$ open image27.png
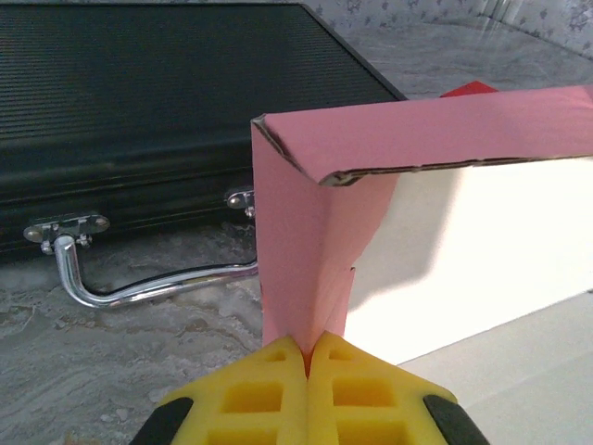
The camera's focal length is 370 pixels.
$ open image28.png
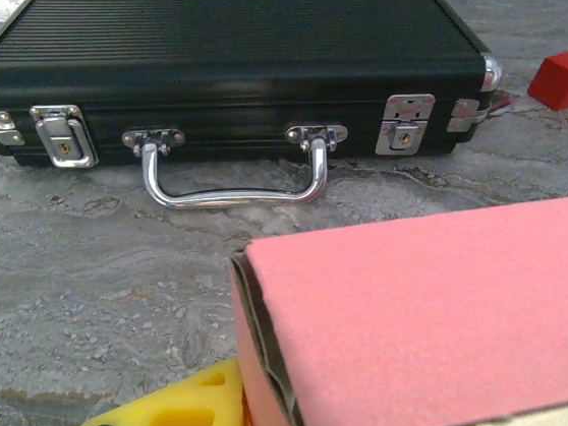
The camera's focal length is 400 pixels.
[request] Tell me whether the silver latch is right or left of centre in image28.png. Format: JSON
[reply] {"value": "right"}
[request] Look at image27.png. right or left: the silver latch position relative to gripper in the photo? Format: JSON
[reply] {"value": "left"}
